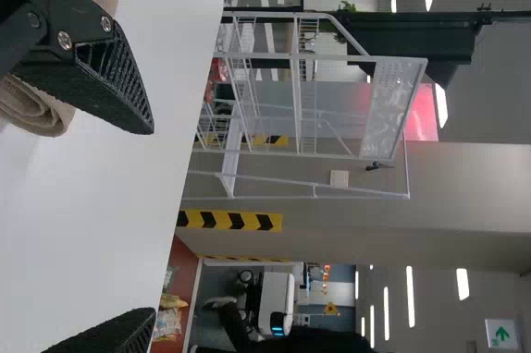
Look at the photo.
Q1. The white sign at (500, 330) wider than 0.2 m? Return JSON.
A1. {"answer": true}

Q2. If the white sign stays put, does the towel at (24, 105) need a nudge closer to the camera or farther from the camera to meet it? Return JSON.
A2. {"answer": "farther"}

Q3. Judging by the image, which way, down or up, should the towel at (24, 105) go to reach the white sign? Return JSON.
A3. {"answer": "down"}

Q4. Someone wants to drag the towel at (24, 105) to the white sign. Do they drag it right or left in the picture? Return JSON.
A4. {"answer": "right"}

